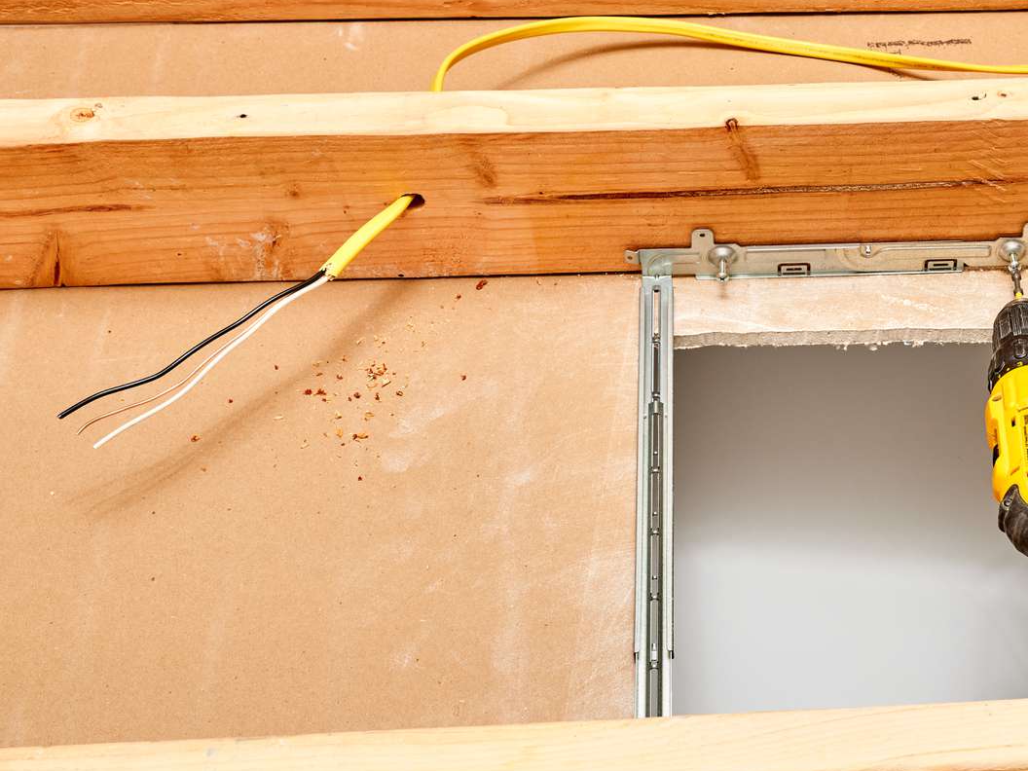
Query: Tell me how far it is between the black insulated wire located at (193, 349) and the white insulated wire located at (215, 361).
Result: About 5.0 cm.
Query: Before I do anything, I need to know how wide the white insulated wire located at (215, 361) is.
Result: 0.3 cm, roughly.
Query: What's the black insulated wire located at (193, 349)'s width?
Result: That'd be about 0.3 cm.
